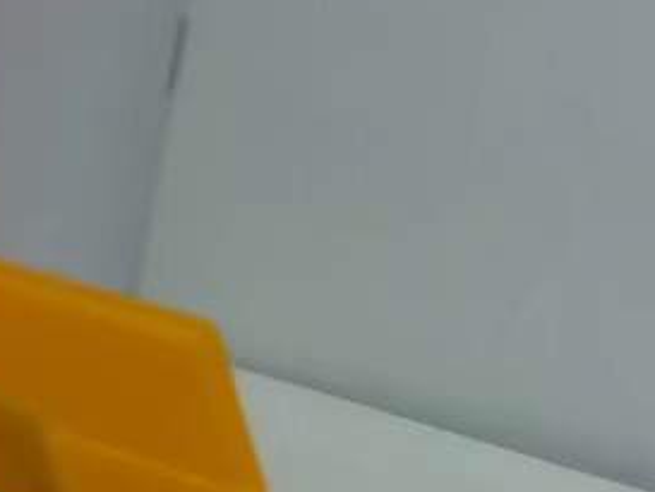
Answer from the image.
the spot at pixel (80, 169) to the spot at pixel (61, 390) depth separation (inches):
9.8
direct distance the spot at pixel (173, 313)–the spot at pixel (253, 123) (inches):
13.8
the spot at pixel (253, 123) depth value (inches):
35.3
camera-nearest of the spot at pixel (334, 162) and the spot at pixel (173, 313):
spot at pixel (173, 313)
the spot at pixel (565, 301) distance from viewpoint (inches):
33.9
